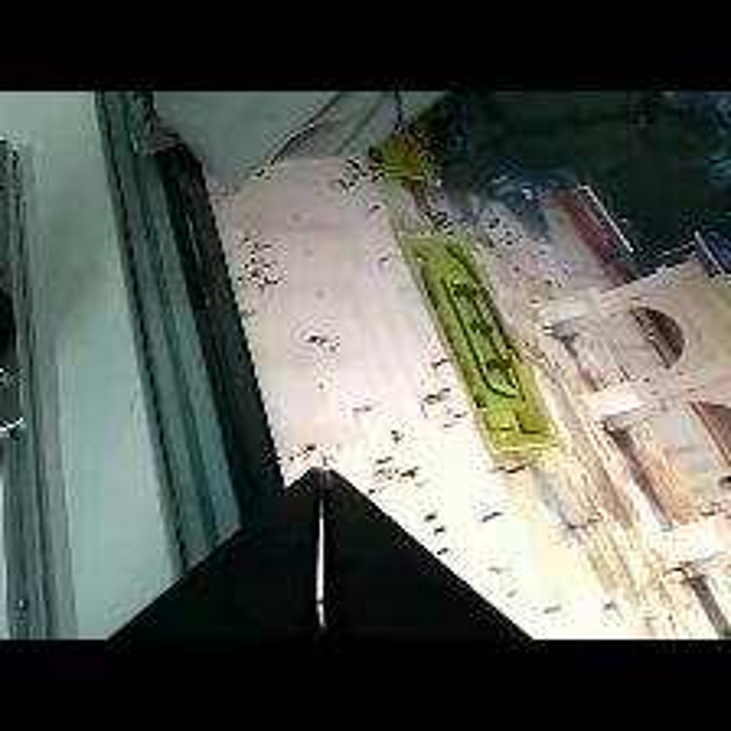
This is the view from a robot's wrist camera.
In this image, which is closer: point (706, 523) or point (634, 318)? Tell me briefly.
=> point (706, 523)
Looking at this photo, what's the depth of point (99, 334)? Tell me briefly.
=> Somewhere near 0.563 m.
which one is more distant point (194, 487) or point (89, 327)
Answer in a sentence.
=> Point (89, 327) is deeper.
depth of point (63, 517)
Tell me briefly.
=> About 0.492 m from the camera.
